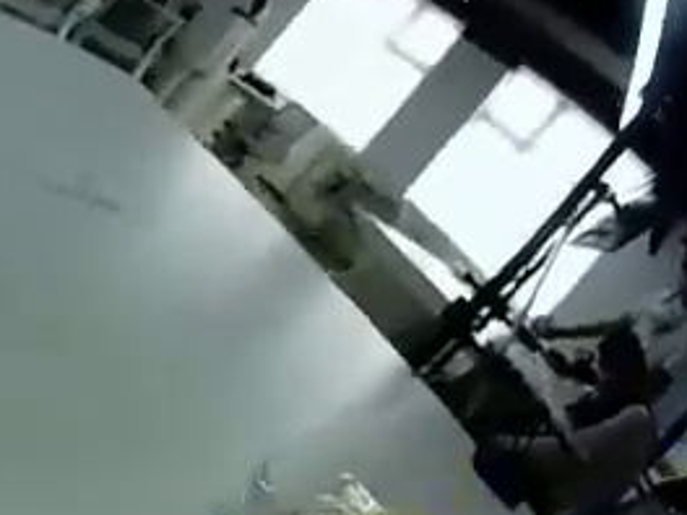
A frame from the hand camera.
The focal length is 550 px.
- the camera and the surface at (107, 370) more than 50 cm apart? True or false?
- false
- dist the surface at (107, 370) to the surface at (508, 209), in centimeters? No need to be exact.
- 488 cm
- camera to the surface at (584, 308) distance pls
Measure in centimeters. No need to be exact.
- 446 cm
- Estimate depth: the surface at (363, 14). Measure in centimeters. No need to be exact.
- 548 cm
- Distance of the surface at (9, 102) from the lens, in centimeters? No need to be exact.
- 49 cm
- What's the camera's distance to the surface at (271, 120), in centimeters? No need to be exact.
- 489 cm
